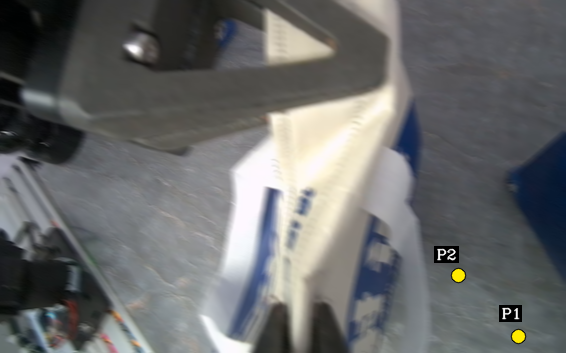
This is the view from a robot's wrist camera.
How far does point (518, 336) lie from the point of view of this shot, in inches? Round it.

~10 inches

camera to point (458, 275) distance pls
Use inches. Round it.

~11 inches

